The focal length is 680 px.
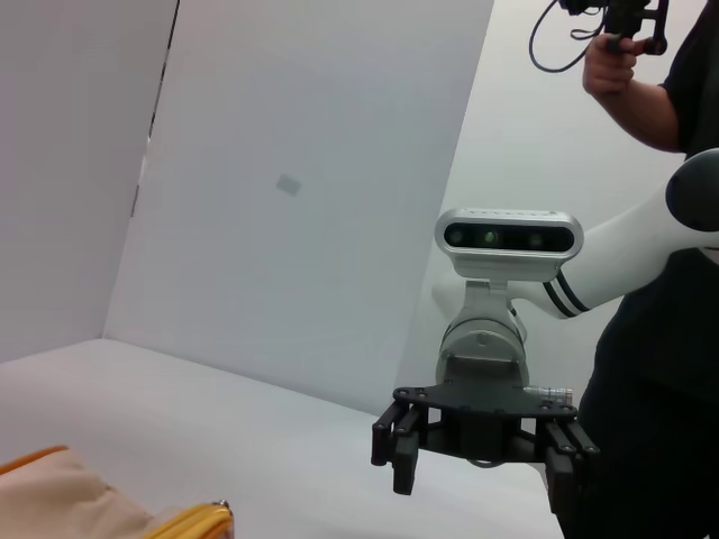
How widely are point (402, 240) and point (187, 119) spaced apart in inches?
13.13

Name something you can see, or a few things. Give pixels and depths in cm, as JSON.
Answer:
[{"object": "bag", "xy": [67, 499], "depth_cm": 43.4}]

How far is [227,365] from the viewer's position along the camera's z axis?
93.0 cm

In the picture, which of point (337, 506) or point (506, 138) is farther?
point (506, 138)

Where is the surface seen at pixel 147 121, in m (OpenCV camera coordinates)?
(-0.272, -0.201, 0.917)

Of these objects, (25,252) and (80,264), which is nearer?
(25,252)

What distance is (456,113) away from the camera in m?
0.888

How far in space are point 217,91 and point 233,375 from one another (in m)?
0.382

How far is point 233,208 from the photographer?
924 mm

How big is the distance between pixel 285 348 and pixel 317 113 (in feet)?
1.039

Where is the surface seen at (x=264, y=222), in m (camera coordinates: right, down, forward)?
(-0.118, -0.067, 0.920)

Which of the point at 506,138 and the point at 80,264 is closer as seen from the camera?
the point at 80,264

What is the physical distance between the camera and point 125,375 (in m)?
0.803

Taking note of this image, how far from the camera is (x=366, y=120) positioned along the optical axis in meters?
0.900

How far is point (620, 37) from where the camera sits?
823 millimetres

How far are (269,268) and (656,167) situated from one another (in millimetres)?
1168

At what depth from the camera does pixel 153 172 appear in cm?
93.3

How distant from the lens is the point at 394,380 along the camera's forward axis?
0.910 m
